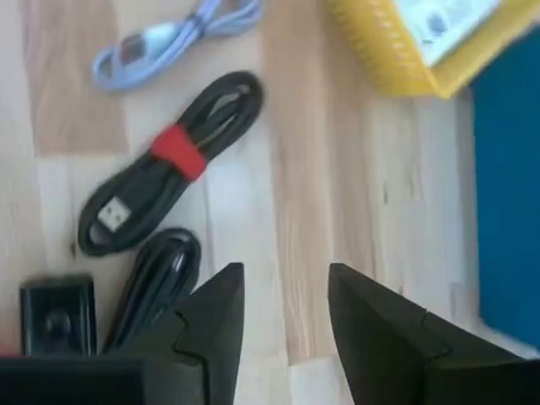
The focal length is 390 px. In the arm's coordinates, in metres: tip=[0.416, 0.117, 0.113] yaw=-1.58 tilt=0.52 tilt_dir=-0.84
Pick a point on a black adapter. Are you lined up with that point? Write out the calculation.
Black adapter: at (59, 315)
Going straight down, the gripper lands at: (192, 241)
Offset right in the picture ≈ -0.065 m
Offset up in the picture ≈ -0.030 m
Picture right, in the arm's axes = (cos(yaw), sin(yaw)) = (cos(-1.58), sin(-1.58)) = (-0.009, -1.000)
Picture up, in the arm's axes = (-sin(yaw), cos(yaw)) = (1.000, -0.009)
Move = offset right · picture right + offset up · picture up = -0.065 · (-0.009, -1.000) + (-0.030) · (1.000, -0.009) = (-0.029, 0.065) m
New position = tip + move = (0.416, 0.117) + (-0.029, 0.065) = (0.387, 0.182) m
Length of the move = √((-0.029)² + 0.065²) = 0.071 m
Lined up (within 0.02 m)? 0.071 ≥ 0.02, so no
